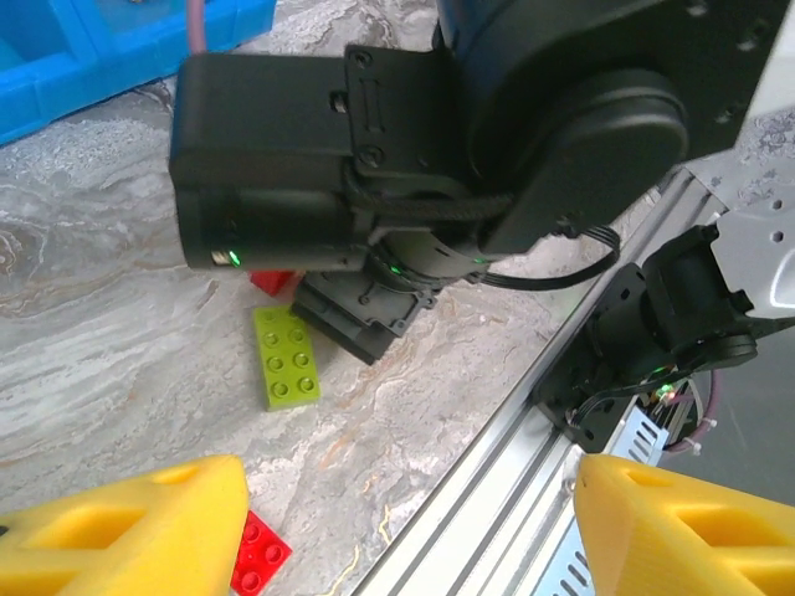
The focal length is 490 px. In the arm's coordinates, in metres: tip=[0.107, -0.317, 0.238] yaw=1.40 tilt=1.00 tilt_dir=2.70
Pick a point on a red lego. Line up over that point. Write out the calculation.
Red lego: pixel (263, 551)
Spot straight below the gripper: (268, 533)
Error right in the image ≈ -0.002 m
Error up in the image ≈ -0.008 m
Image right, in the arm's axes = (cos(yaw), sin(yaw)) = (cos(1.40), sin(1.40)) = (0.170, 0.985)
Image up, in the arm's axes = (-sin(yaw), cos(yaw)) = (-0.985, 0.170)
Move = error right × image right + error up × image up = -0.002 × (0.170, 0.985) + (-0.008) × (-0.985, 0.170) = (0.008, -0.003) m
Goal = tip + move = (0.107, -0.317) + (0.008, -0.003) = (0.115, -0.320) m
Distance to move = √(0.008² + (-0.003)²) = 0.009 m
Lined up before the move (within 0.02 m)? 0.009 < 0.02, so yes
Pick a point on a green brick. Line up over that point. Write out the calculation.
Green brick: pixel (282, 335)
Spot straight below the gripper: (268, 533)
Error right in the image ≈ -0.006 m, ignoring height (the point only appears right of the landing spot because of the viewpoint)
Error up in the image ≈ 0.114 m
Image right, in the arm's axes = (cos(yaw), sin(yaw)) = (cos(1.40), sin(1.40)) = (0.170, 0.985)
Image up, in the arm's axes = (-sin(yaw), cos(yaw)) = (-0.985, 0.170)
Move = error right × image right + error up × image up = -0.006 × (0.170, 0.985) + 0.114 × (-0.985, 0.170) = (-0.113, 0.013) m
Goal = tip + move = (0.107, -0.317) + (-0.113, 0.013) = (-0.006, -0.304) m
Distance to move = √((-0.113)² + 0.013²) = 0.114 m
Lined up before the move (within 0.02 m)? 0.114 ≥ 0.02, so no
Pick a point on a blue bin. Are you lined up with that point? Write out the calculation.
Blue bin: pixel (70, 52)
Spot straight below the gripper: (268, 533)
Error right in the image ≈ -0.158 m
Error up in the image ≈ 0.255 m
Image right, in the arm's axes = (cos(yaw), sin(yaw)) = (cos(1.40), sin(1.40)) = (0.170, 0.985)
Image up, in the arm's axes = (-sin(yaw), cos(yaw)) = (-0.985, 0.170)
Move = error right × image right + error up × image up = -0.158 × (0.170, 0.985) + 0.255 × (-0.985, 0.170) = (-0.278, -0.112) m
Goal = tip + move = (0.107, -0.317) + (-0.278, -0.112) = (-0.171, -0.429) m
Distance to move = √((-0.278)² + (-0.112)²) = 0.300 m
Lined up (within 0.02 m)? 0.300 ≥ 0.02, so no
